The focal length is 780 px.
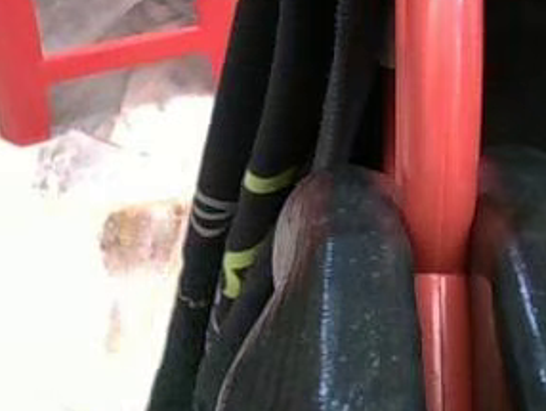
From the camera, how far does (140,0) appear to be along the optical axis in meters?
1.207

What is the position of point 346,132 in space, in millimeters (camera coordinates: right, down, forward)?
(12, -12, 122)

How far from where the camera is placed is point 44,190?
3.316ft

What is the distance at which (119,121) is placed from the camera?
108.1cm

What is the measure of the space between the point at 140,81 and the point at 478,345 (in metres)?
1.089

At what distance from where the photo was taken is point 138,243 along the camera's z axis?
0.985m

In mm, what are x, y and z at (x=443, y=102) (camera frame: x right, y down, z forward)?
(19, -11, 82)

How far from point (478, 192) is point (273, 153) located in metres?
0.069

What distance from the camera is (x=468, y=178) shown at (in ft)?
0.272

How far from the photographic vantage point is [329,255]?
0.072 metres

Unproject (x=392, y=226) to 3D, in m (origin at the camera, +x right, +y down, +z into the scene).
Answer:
(0.013, 0.002, 0.080)

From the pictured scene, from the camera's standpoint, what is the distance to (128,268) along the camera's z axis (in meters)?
0.964

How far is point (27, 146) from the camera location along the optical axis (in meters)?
1.040

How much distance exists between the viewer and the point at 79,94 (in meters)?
1.097

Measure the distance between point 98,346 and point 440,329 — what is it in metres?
0.867

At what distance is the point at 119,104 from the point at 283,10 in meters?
0.993

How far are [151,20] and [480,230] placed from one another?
1165 millimetres
